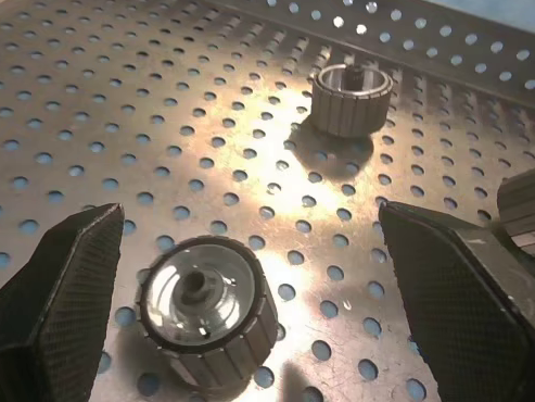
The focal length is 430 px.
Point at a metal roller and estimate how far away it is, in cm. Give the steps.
Pixel: (207, 313)
Edges: (167, 252), (257, 368)
Size in pixels = sqrt((257 - 167)^2 + (368 - 252)^2) = 147 px
True size: about 4.0 cm
Depth = focal length * true size / size in pixels = 430 * 4.0 / 147 = 11.7 cm
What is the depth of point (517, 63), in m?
0.254
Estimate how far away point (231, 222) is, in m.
0.163
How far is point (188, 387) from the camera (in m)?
0.121
